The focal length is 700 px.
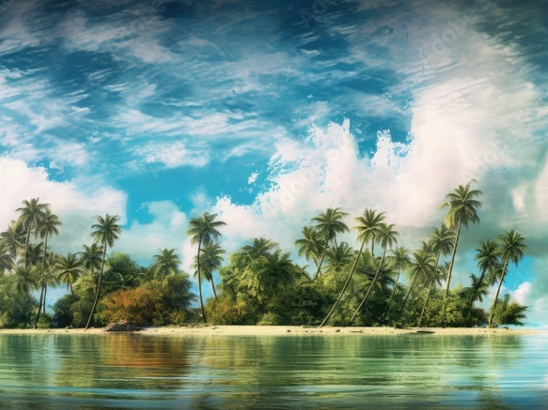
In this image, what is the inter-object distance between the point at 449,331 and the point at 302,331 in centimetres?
1580

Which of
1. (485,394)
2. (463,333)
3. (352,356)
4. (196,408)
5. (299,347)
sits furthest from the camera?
(463,333)

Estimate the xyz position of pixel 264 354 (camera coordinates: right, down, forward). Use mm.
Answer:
(-437, 6875, 32029)

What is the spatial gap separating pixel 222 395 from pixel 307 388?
235 cm

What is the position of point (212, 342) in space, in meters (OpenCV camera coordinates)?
(-4.11, 9.30, 46.75)

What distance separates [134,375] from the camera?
65.9ft

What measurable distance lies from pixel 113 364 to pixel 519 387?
46.0 ft

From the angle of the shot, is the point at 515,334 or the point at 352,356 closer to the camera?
the point at 352,356

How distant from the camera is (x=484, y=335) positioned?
67023 millimetres

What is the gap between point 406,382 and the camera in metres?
18.7

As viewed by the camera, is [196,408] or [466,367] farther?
[466,367]

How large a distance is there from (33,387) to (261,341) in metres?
32.1

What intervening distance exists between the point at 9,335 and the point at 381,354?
48.8 metres

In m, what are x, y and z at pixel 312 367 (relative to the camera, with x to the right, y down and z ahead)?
(1.30, 5.51, 23.63)

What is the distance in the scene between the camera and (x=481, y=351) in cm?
3603

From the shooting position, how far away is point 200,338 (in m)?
57.4

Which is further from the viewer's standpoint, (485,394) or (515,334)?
(515,334)

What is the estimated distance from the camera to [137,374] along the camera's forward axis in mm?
20420

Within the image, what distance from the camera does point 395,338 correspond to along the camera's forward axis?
5887cm

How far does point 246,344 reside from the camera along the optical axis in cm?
4328

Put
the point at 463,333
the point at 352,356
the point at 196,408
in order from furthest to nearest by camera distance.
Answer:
the point at 463,333, the point at 352,356, the point at 196,408

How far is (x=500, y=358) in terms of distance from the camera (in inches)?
1162

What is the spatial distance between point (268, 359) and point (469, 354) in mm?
10839
